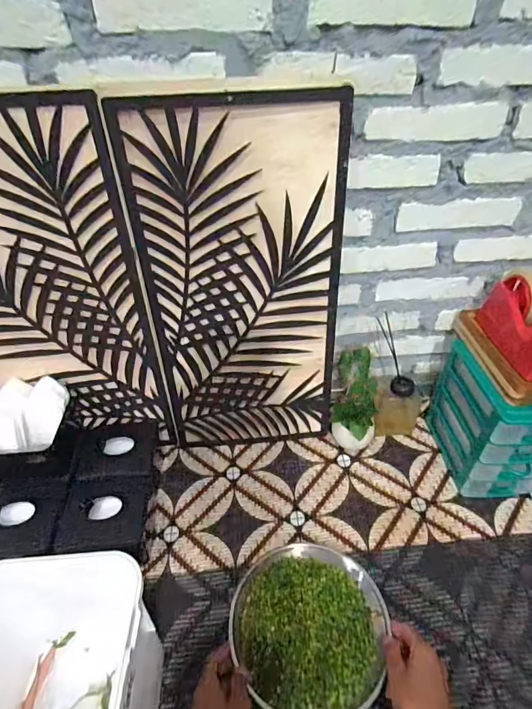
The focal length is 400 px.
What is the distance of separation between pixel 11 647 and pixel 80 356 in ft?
1.285

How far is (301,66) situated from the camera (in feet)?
1.551

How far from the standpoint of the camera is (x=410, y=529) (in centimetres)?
66.7

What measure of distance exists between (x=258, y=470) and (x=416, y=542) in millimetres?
293

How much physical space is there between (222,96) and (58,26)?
18.2cm

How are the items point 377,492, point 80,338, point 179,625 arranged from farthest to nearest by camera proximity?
point 377,492 → point 80,338 → point 179,625

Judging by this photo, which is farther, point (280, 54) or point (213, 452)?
point (213, 452)

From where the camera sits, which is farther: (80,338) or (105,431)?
(105,431)

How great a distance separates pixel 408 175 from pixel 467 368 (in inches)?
12.96

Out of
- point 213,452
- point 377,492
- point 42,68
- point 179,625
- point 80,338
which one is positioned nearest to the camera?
point 42,68

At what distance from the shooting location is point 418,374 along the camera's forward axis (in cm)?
82.4

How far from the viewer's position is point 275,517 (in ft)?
2.283

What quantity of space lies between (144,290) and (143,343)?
97mm

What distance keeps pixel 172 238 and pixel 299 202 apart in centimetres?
18.6

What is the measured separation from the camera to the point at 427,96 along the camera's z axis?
19.93 inches

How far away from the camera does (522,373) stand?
1.918ft

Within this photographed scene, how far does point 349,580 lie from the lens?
0.587 metres

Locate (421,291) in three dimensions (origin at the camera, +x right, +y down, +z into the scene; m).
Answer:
(0.270, -0.110, 0.700)

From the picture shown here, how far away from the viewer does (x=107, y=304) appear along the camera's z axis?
619 millimetres

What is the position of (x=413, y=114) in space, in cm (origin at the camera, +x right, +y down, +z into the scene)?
(18.9, -30.8, 51.8)

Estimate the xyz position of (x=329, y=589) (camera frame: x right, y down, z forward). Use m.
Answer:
(0.088, 0.327, 0.561)

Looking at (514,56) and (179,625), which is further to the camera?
(179,625)

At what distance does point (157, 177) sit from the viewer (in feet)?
1.721
